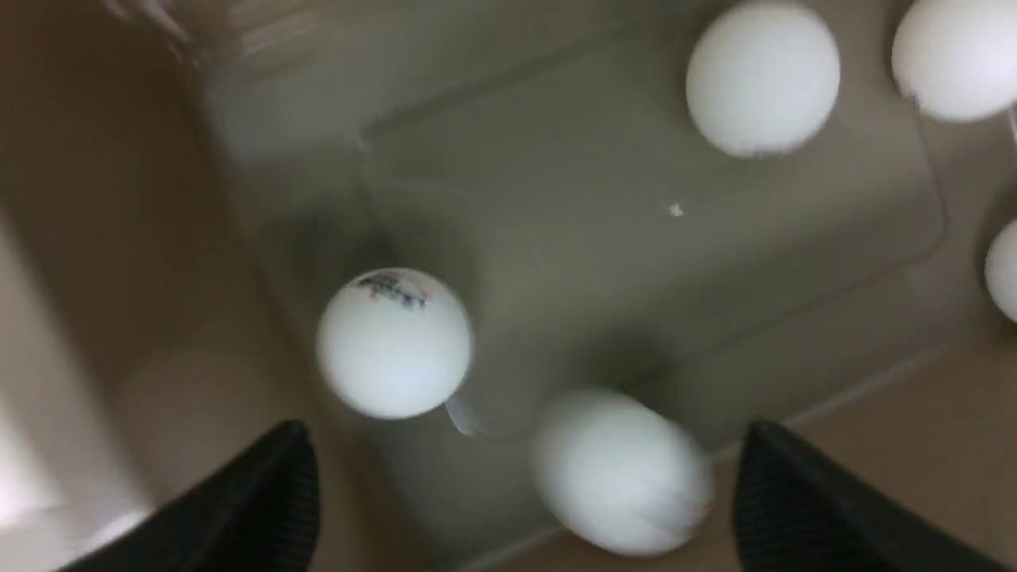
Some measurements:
The 3D distance between the blurred ball near (620, 472) and the logo ball near (394, 342) comes to seven centimetres.
The width of the logo ball near (394, 342) is four centimetres.
The distance from the camera to the logo ball near (394, 342) is seventeen centimetres.
